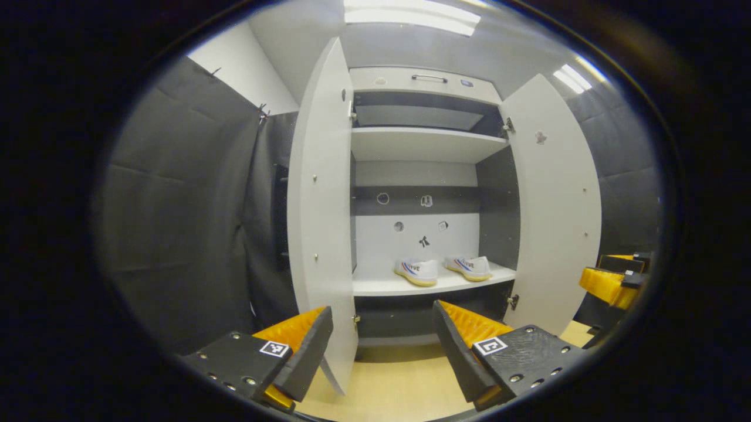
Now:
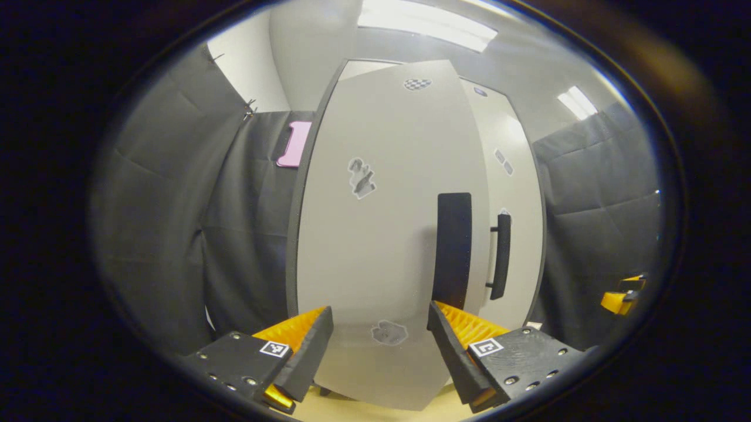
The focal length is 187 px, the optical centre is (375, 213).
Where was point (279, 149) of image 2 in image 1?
hidden
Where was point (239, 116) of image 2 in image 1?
[255, 121]
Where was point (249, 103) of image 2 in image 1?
[260, 107]
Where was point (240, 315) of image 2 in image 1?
[284, 298]
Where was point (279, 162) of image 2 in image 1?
hidden
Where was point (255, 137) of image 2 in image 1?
[275, 137]
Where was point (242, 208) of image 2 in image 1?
[276, 201]
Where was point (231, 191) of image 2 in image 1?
[263, 188]
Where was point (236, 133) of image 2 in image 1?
[255, 136]
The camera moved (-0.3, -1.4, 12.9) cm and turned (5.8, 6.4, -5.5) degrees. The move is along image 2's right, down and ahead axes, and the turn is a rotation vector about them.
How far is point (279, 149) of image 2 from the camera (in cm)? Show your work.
In image 1: hidden, so can't triangulate
Depth ≈ 88.5 cm
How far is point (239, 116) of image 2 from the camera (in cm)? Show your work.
In image 1: (255, 121)
Lens distortion: too large to triangulate
Depth ≈ 80.5 cm
